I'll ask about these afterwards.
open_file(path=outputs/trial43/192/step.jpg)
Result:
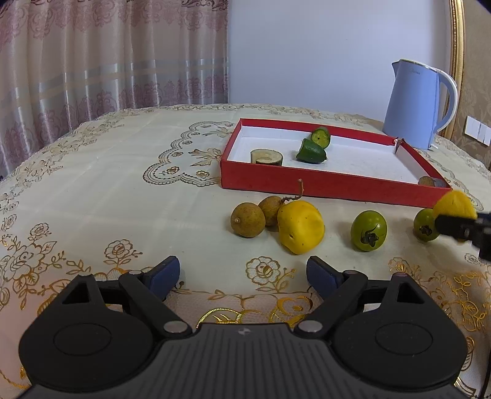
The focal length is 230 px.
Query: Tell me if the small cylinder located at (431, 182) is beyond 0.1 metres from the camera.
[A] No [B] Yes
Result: [B]
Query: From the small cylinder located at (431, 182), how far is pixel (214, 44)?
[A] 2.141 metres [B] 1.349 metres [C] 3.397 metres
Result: [B]
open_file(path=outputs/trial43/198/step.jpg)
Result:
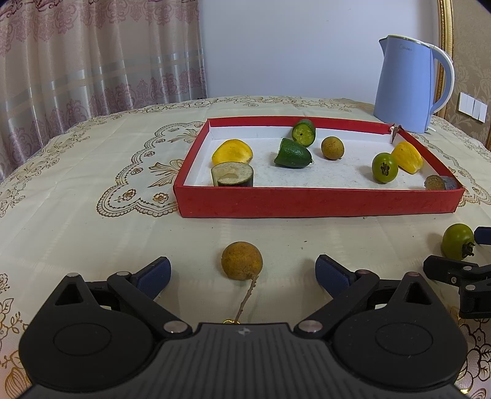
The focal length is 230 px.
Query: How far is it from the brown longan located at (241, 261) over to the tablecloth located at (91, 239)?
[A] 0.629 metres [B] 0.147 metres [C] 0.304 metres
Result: [B]
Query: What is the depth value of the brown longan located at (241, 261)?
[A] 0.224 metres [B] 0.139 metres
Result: [B]
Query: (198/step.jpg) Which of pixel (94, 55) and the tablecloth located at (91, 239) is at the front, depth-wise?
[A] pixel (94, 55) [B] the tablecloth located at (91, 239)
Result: [B]
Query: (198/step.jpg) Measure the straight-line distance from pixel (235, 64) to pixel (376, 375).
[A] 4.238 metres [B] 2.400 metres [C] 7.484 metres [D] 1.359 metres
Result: [D]
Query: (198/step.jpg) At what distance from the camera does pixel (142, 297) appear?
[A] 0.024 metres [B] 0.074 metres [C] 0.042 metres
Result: [B]
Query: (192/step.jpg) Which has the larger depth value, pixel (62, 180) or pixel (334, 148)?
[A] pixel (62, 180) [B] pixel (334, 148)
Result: [B]
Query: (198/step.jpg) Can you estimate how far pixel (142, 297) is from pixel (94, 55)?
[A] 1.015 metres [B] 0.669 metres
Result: [A]
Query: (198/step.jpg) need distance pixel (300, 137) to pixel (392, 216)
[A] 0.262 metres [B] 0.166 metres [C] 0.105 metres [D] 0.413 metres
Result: [B]
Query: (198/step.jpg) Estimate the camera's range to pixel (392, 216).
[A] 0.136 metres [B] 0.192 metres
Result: [B]
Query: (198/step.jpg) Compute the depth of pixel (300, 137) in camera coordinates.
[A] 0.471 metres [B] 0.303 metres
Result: [B]
